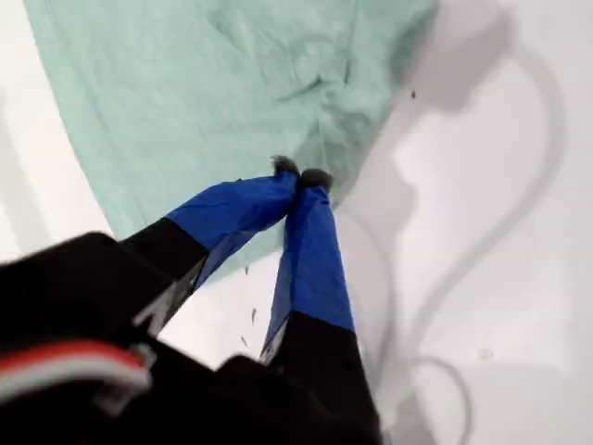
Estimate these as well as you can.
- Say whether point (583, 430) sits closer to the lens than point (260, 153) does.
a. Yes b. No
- a.
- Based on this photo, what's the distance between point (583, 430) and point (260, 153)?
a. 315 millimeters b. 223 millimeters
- b.
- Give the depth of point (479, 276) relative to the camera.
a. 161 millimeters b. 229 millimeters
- b.
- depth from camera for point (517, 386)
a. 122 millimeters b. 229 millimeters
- b.
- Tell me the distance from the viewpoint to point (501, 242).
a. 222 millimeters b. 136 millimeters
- a.
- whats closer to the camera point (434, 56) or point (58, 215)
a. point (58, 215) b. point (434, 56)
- b.
